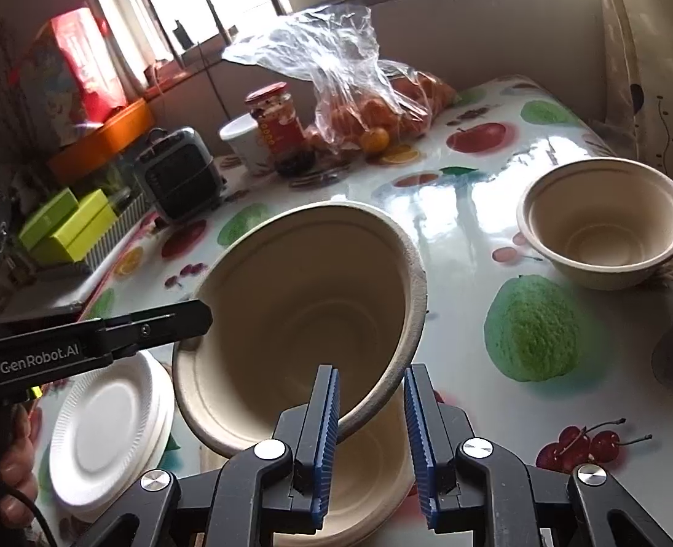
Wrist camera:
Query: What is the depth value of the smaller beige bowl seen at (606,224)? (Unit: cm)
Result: I'd say 24.7 cm.
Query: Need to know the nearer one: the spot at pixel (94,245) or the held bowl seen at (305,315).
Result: I'd say the held bowl seen at (305,315).
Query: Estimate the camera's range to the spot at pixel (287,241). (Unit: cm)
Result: It's roughly 20.6 cm from the lens.
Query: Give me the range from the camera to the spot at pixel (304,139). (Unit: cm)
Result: 54.2 cm from the camera.
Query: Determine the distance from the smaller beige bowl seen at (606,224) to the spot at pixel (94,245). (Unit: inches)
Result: It comes to 31.1 in.
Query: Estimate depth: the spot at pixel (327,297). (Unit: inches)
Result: Depth: 8.1 in.
